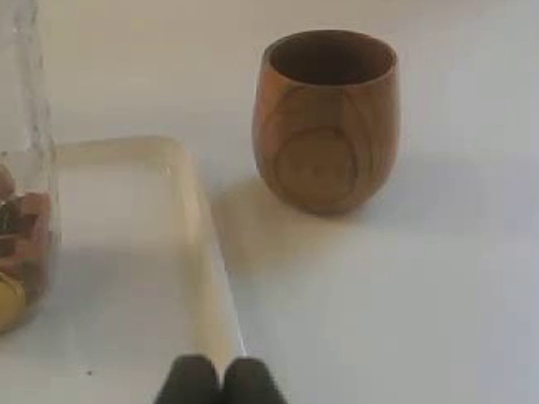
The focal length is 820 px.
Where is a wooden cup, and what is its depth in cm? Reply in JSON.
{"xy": [328, 98], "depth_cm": 40.4}
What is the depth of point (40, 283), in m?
0.375
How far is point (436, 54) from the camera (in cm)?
62.1
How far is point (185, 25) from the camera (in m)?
0.679
